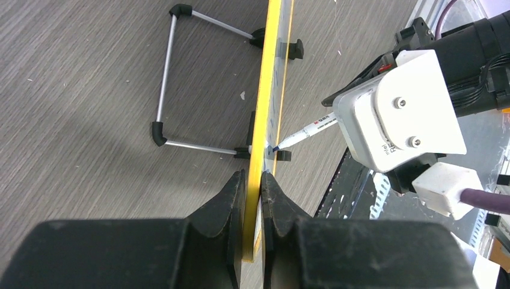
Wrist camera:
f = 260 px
The board near column 276, row 38 remains still. In the picture, must the white marker near column 328, row 120 travel down or up to get to it?
Answer:
Up.
Quick one: left or right to line the gripper up with the white marker near column 328, row 120?
Answer:
Right.
Should the gripper move to the right or to the left in order to pull away from the board near column 276, row 38?
Answer:
Left.
Would a 0.08 m advance of the gripper leave its fingertips short of the spot where they're even with the board near column 276, row 38? Yes or no?
Answer:
No.
If the gripper picked up the white marker near column 328, row 120, would it bring it closer to the camera or farther from the camera to place it at the board near column 276, row 38?
Answer:
Closer.
